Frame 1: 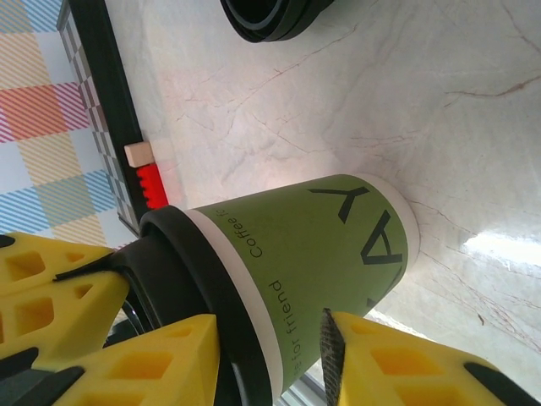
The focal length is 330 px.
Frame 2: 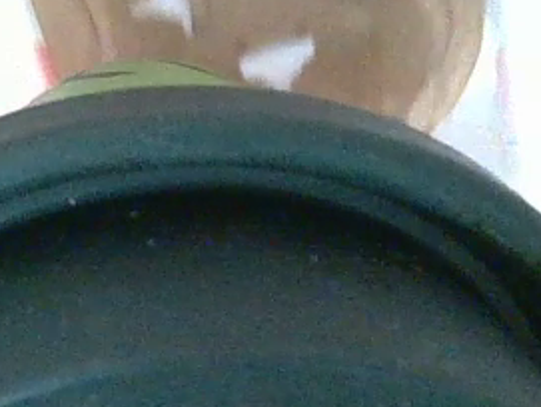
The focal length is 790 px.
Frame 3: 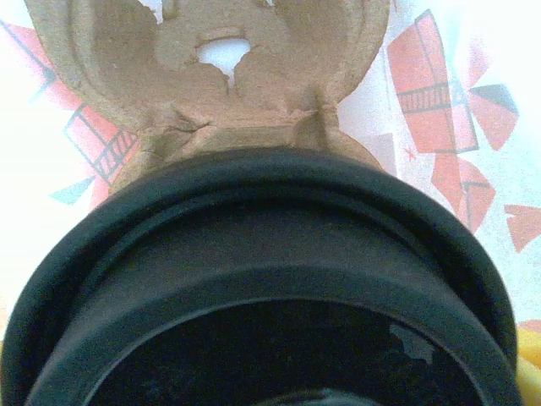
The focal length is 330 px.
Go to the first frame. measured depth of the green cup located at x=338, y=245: 4.8 inches
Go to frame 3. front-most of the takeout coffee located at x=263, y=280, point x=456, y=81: the takeout coffee located at x=263, y=280
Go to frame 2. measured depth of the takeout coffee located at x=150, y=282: 2.2 inches
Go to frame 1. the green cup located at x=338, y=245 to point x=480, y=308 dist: 3.0 inches
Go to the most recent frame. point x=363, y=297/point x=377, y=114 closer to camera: point x=363, y=297
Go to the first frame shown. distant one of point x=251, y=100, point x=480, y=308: point x=251, y=100
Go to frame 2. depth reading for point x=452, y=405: 2.1 inches
